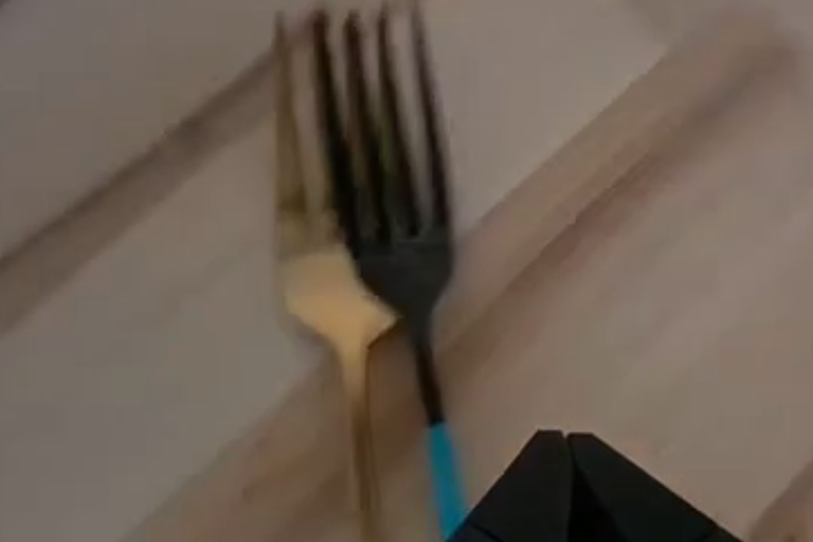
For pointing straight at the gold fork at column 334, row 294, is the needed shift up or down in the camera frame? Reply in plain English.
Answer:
Pointing the TCP at the gold fork at column 334, row 294 means moving it in the image up.
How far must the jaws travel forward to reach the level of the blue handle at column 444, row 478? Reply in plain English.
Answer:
Along the tool axis, the blue handle at column 444, row 478 sits beyond the tool tip by 3.5 cm.
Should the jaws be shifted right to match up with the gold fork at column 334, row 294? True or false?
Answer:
False
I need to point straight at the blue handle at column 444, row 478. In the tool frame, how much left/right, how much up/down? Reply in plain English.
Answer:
To line the gripper up with the blue handle at column 444, row 478 in its own frame, it should move 2.3 cm left and 2.1 cm down.
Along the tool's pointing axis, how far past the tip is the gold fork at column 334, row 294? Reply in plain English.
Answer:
Counting only the direction the gripper points, the gold fork at column 334, row 294 is ahead of the jaw tips by 4.2 cm.
